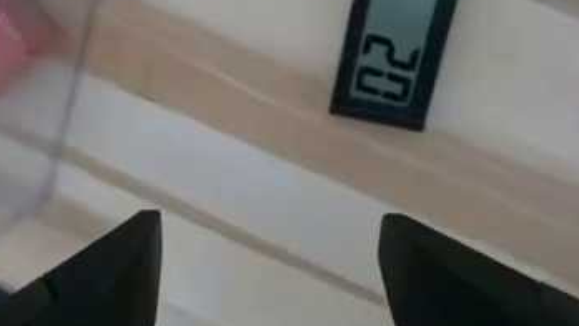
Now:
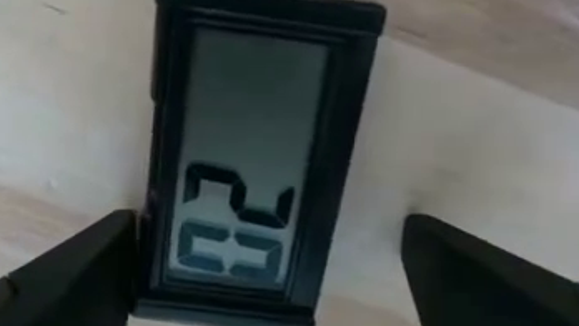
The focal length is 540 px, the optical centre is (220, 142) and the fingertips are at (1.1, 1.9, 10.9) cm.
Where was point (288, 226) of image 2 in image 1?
[415, 70]
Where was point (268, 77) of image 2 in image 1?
out of view
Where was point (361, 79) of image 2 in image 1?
out of view
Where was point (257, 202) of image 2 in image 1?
[400, 56]
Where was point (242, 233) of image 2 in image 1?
[390, 73]
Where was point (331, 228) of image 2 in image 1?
[438, 72]
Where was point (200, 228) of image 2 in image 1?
[368, 70]
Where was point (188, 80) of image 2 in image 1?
out of view
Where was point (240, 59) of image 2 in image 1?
out of view
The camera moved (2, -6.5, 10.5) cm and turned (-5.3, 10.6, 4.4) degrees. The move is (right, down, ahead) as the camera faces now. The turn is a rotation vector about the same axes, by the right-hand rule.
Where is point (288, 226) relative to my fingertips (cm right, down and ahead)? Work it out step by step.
In image 1: (415, 70)
Lens distortion: small
Without the rotation = (415, 70) rotated by (5.3, -10.6, -4.4) degrees = (303, 12)
Shift in y = 12 − 226 = -214 px
Pixels from centre = 12 − 142 = -130 px
Depth = (focal length × move down − pixels from centre × move ahead) / shift = (540 × (-6.5) − (-130) × 10.5) / (-214) = (-3510 − (-1365)) / (-214) = -2145 / (-214) = 10.0 cm
Right of the camera = (x − centre x) × depth / focal length = (288 − 220) × 10.0 / 540 = 1.3 cm
Down from the camera = (y − centre y) × depth / focal length = (226 − 142) × 10.0 / 540 = 1.6 cm
Offset = (right, down, depth) − fingertips = (1.3, 1.6, 10.0) − (1.1, 1.9, 10.9) = (0.2, -0.3, -0.9) cm
Between the fingers? yes
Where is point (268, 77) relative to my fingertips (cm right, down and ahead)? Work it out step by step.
In image 1: out of view, so can't triangulate
Depth by eye ≈ 9.1 cm
Right of the camera = (x − centre x) × depth / focal length = (268 − 220) × 9.1 / 540 = 0.8 cm
Down from the camera = (y − centre y) × depth / focal length = (77 − 142) × 9.1 / 540 = -1.1 cm
Offset = (right, down, depth) − fingertips = (0.8, -1.1, 9.1) − (1.1, 1.9, 10.9) = (-0.3, -3.0, -1.8) cm
Between the fingers? no
